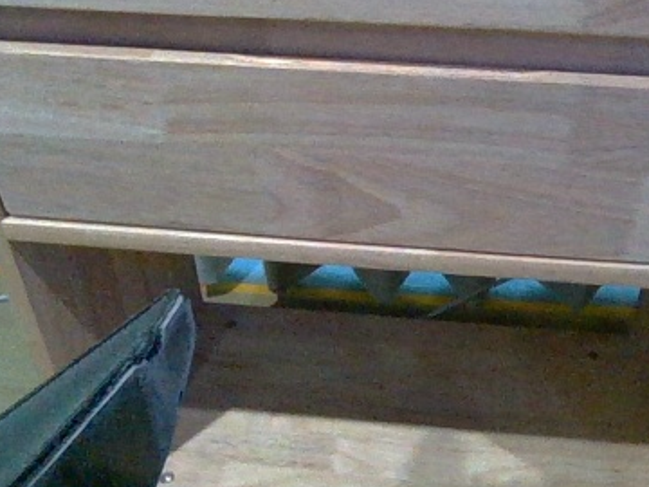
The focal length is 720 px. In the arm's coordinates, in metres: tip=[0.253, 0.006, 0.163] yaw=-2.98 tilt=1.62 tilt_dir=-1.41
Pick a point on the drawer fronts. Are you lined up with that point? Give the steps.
Drawer fronts: at (377, 154)
Going straight down, the gripper lands: below the picture
Gap right in the picture ≈ -0.024 m
Gap up in the picture ≈ 0.322 m
Picture right, in the arm's axes = (cos(yaw), sin(yaw)) = (cos(-2.98), sin(-2.98)) = (-0.987, -0.161)
Picture up, in the arm's axes = (-sin(yaw), cos(yaw)) = (0.161, -0.987)
Move = gap right * picture right + gap up * picture up = -0.024 * (-0.987, -0.161) + 0.322 * (0.161, -0.987) = (0.076, -0.314) m
New position = tip + move = (0.253, 0.006) + (0.076, -0.314) = (0.329, -0.308) m
Length of the move = sqrt(0.076^2 + (-0.314)^2) = 0.323 m
Lined up (within 0.02 m)? 0.323 >= 0.02, so no
